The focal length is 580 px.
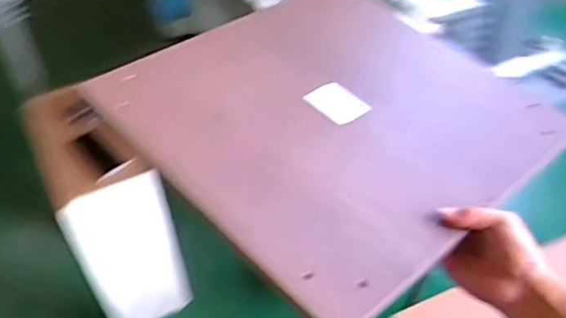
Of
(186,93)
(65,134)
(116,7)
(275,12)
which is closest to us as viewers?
(186,93)

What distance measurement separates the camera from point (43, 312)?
1614 mm

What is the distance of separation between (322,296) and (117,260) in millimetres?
1010

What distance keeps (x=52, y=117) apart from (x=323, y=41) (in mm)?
816

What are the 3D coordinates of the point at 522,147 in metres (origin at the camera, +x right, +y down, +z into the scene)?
(0.258, -0.012, 0.630)

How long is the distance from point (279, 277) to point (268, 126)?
0.189 m

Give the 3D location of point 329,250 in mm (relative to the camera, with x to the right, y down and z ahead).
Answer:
(41, 81, 516)

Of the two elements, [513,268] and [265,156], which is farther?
[265,156]

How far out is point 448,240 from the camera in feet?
1.748

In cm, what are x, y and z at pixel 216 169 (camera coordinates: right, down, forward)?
(-6.4, 1.0, 56.3)

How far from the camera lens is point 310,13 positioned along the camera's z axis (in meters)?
0.764

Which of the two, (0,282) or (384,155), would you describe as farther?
(0,282)

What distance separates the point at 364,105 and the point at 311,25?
151mm

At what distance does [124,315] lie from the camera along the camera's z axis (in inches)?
58.69

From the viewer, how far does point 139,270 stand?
1.431 m

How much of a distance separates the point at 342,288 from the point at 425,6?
763mm

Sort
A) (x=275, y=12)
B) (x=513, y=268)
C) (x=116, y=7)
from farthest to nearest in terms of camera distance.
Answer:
(x=116, y=7) > (x=275, y=12) > (x=513, y=268)

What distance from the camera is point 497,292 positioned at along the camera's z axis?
53.2cm

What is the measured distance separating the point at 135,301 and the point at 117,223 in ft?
0.855

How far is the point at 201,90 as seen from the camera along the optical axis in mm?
658

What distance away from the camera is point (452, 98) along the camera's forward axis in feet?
2.205

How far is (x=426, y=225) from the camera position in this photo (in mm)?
542

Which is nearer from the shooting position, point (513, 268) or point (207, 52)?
point (513, 268)
